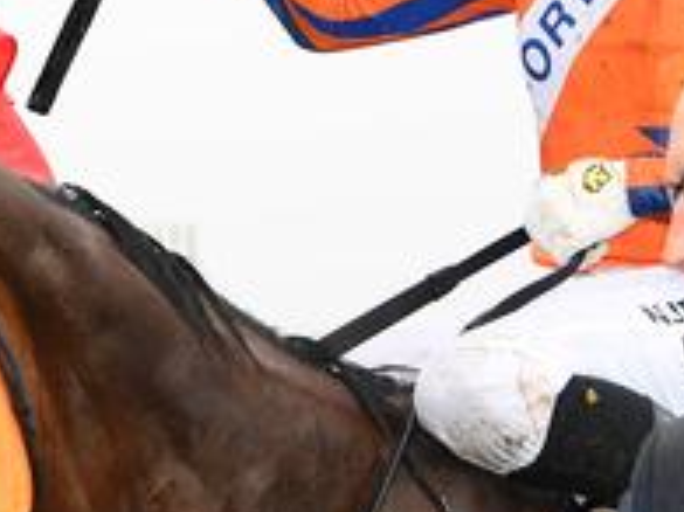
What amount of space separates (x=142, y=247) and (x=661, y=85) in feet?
3.22

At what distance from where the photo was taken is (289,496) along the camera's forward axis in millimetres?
4096

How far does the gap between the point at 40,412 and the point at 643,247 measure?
121 centimetres

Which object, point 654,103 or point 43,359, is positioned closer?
point 43,359

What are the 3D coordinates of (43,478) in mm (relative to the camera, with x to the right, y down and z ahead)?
(-413, 309, 3758)

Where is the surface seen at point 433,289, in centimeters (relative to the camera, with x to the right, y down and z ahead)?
(16, 6, 470)

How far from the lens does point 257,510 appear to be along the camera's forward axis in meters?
4.05

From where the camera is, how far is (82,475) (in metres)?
3.84

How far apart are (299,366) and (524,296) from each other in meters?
0.45

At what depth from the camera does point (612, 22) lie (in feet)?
14.9

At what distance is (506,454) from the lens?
13.6 ft

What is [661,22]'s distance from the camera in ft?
14.7

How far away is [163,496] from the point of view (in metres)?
3.94

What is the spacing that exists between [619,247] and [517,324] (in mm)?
304

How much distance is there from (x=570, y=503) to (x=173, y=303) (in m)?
0.75

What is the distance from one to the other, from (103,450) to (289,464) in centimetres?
35

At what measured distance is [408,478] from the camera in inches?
168

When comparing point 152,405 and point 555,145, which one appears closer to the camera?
point 152,405

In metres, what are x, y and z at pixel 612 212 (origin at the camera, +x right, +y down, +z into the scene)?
(0.45, -0.07, 4.44)

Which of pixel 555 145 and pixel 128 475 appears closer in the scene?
pixel 128 475

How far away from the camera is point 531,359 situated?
4.13 metres
